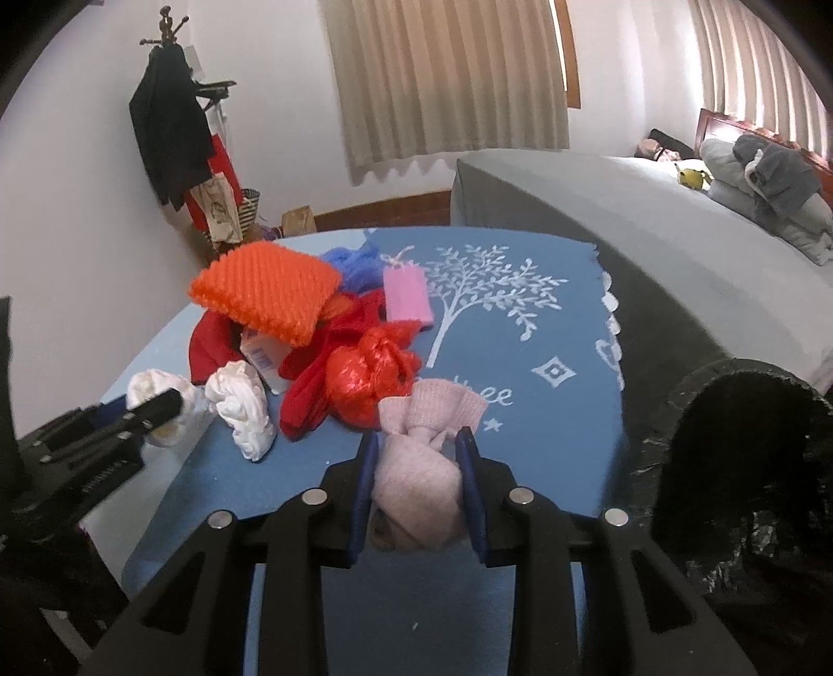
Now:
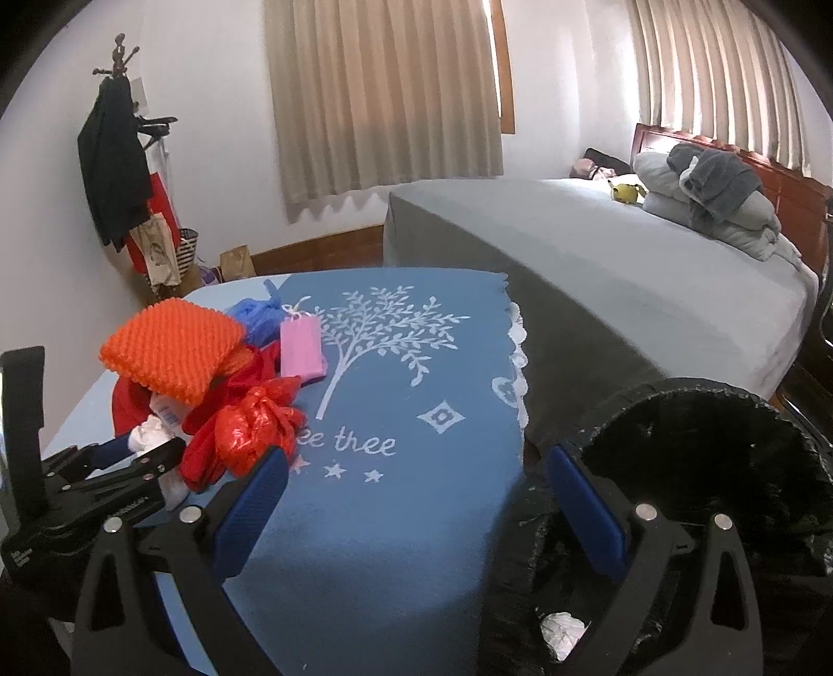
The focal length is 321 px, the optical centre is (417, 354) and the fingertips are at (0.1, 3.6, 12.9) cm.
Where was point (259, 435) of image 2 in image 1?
[381, 378]
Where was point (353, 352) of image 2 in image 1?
[458, 305]
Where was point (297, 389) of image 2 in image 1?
[414, 334]
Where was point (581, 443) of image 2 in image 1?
[683, 405]
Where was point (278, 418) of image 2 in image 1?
[400, 361]
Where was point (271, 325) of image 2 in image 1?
[369, 273]
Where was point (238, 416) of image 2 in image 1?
[356, 357]
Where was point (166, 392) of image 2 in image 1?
[269, 331]
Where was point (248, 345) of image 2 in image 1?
[343, 292]
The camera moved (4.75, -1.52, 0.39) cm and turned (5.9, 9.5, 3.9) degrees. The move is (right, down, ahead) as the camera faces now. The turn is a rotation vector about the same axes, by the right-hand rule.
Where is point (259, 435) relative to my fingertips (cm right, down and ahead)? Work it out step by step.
Match in image 1: (381, 378)
Lens distortion: too large to triangulate
Depth by eye ≈ 17.8 cm
Right of the camera ≈ -9.9 cm
Down from the camera ≈ 5.1 cm
From the fingertips = (right, down, depth) - fingertips = (-9.9, 5.1, 17.8) - (0.1, 3.6, 12.9) = (-10.0, 1.5, 4.9) cm
Between the fingers? no
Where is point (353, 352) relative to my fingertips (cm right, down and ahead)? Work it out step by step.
Match in image 1: (458, 305)
Lens distortion: small
With the camera's turn undone = (458, 305) rotated by (-5.9, -9.5, -3.9) degrees = (402, 338)
Parallax in x = 402 - 353 = 49 px
Pixels from centre = 402 - 417 = -15 px
Depth = (focal length · move right - pixels from centre · move ahead) / parallax = (321 · 4.75 - (-15) · 0.39) / 49 = (1524.75 - (-5.85)) / 49 = 1530.6 / 49 = 31.2 cm
Right of the camera = (x - centre x) · depth / focal length = (353 - 417) · 31.2 / 321 = -6.2 cm
Down from the camera = (y - centre y) · depth / focal length = (352 - 354) · 31.2 / 321 = -0.2 cm
From the fingertips = (right, down, depth) - fingertips = (-6.2, -0.2, 31.2) - (0.1, 3.6, 12.9) = (-6.3, -3.8, 18.3) cm
Between the fingers? no
